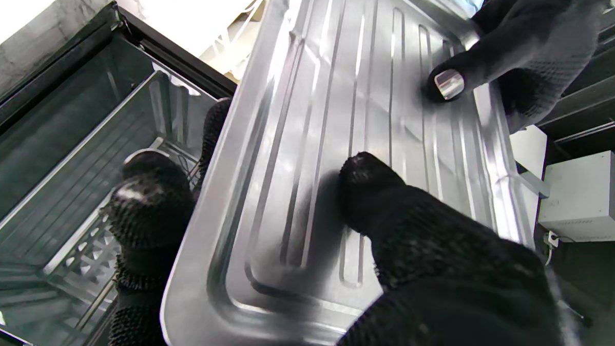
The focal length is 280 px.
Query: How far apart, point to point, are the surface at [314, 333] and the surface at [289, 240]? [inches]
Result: 1.1 in
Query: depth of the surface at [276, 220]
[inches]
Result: 3.7 in
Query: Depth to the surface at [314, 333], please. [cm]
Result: 8.6 cm
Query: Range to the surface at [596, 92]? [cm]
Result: 225.7 cm
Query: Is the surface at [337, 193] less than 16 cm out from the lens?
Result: yep
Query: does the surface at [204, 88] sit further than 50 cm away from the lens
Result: nope
